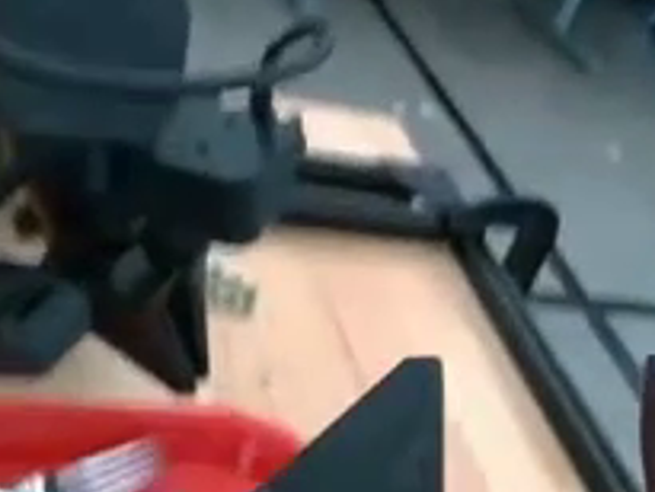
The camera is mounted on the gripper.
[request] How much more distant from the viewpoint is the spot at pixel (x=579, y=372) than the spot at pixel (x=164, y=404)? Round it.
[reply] 171cm
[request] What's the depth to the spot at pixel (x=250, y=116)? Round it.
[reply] 39cm
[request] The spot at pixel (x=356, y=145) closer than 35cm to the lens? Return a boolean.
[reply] False
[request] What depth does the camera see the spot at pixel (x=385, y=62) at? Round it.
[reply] 332cm
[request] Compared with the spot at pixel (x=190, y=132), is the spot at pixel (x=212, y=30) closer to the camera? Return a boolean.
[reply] False
